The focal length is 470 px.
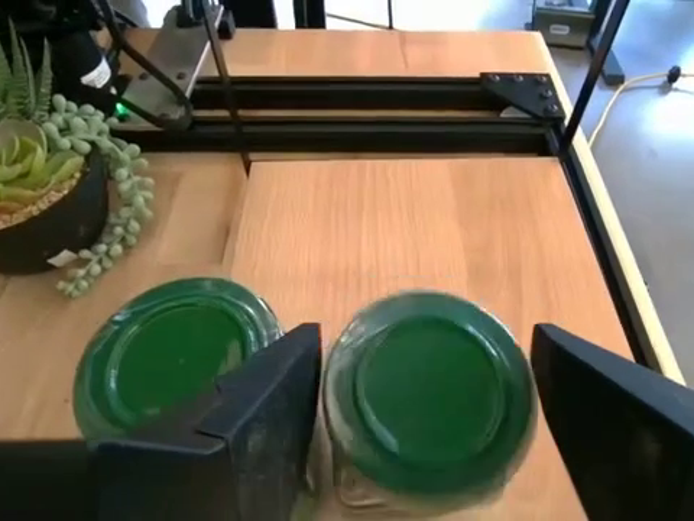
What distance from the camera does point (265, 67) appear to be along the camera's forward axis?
0.43m

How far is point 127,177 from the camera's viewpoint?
1.018 feet

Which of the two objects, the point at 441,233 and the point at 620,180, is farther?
the point at 620,180

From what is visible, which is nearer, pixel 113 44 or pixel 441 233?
pixel 441 233

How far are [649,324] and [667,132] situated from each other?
167.4 centimetres

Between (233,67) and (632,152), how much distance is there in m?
1.51

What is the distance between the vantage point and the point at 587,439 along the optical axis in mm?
79

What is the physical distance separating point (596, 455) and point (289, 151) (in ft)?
1.06

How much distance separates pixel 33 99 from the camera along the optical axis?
0.929ft

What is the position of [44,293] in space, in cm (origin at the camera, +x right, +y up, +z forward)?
(-18.5, -2.0, 30.0)

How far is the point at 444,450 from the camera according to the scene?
89 millimetres

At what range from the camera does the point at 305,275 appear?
245mm

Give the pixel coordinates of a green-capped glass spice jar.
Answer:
(422, 379)

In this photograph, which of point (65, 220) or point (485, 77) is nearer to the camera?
point (65, 220)

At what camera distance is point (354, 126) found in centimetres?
35.5

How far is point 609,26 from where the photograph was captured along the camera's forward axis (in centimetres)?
22.3

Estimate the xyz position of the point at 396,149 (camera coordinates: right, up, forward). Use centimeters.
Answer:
(3.9, 8.4, 35.5)
